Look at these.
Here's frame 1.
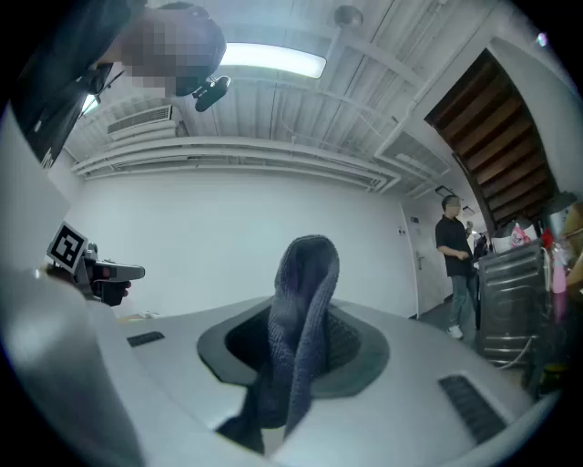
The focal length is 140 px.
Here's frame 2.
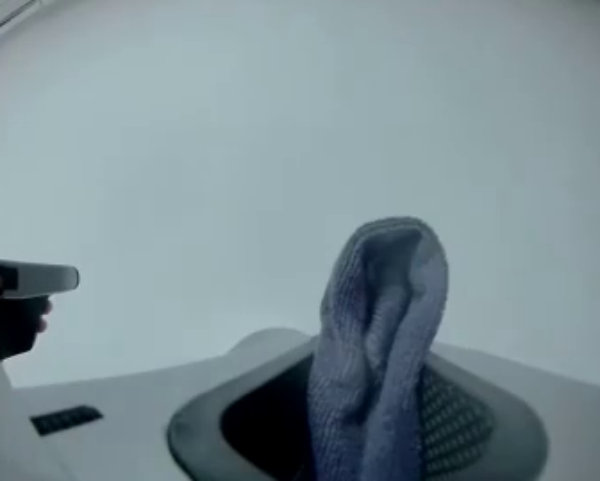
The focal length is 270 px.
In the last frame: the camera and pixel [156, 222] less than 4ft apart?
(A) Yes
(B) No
A
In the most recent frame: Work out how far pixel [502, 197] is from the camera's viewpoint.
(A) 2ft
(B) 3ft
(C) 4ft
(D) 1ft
A
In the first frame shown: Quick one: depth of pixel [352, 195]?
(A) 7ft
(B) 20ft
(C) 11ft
A
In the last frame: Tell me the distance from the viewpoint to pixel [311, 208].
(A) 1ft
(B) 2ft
B
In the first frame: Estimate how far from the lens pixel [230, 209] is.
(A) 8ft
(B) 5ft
B
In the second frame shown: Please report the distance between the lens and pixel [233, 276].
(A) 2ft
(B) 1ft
A
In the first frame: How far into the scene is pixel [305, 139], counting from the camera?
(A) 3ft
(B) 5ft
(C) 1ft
B
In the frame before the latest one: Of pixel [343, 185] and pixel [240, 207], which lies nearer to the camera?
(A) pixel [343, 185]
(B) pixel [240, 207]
B
